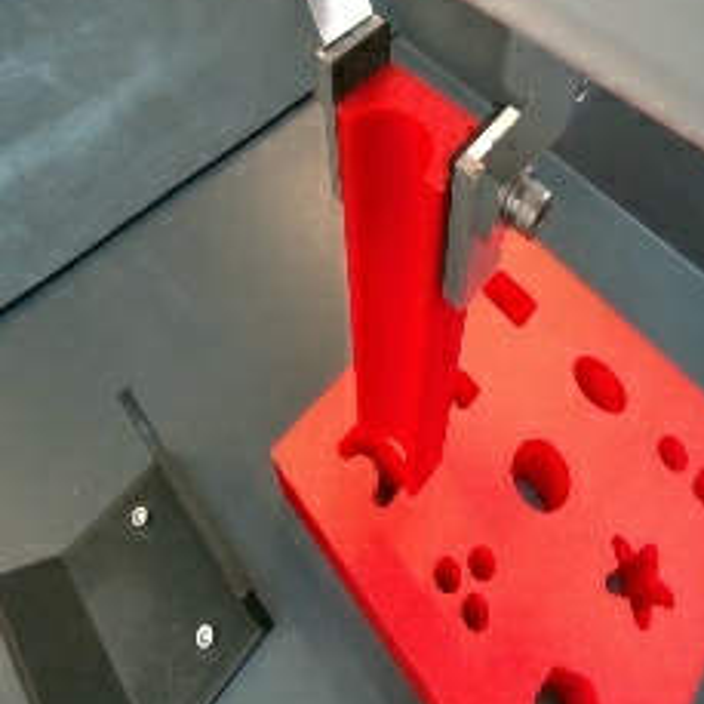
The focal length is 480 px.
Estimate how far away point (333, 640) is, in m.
0.291
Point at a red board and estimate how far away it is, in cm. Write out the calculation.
Pixel: (588, 527)
Endpoints: (399, 659), (682, 376)
Size in the image = √((682 - 399)² + (659 - 376)²) = 400 px
Actual size ≈ 23.2 cm
Depth = focal length × actual size / size in the image = 480 × 23.2 / 400 = 27.8 cm
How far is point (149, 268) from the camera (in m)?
0.412
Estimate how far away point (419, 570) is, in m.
0.264
